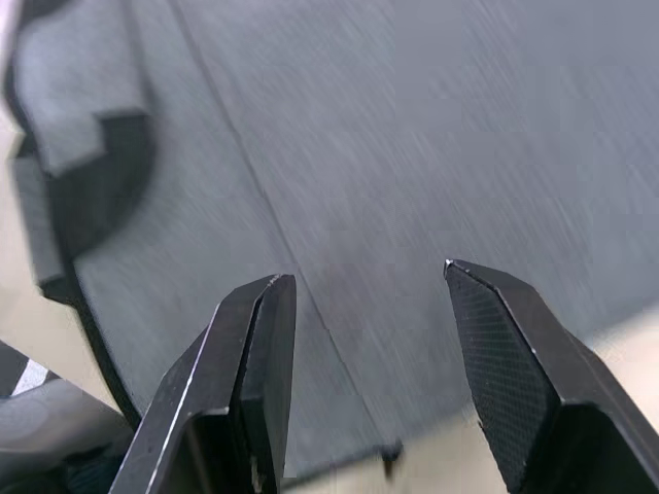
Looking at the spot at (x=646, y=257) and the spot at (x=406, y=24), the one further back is the spot at (x=406, y=24).
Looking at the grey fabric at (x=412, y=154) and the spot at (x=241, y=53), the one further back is the spot at (x=241, y=53).
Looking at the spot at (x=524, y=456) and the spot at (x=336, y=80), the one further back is the spot at (x=336, y=80).
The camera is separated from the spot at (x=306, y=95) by 5.3 inches.
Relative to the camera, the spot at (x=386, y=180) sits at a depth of 4.8 inches.
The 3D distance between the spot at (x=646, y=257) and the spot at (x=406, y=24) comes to 3.9 inches.
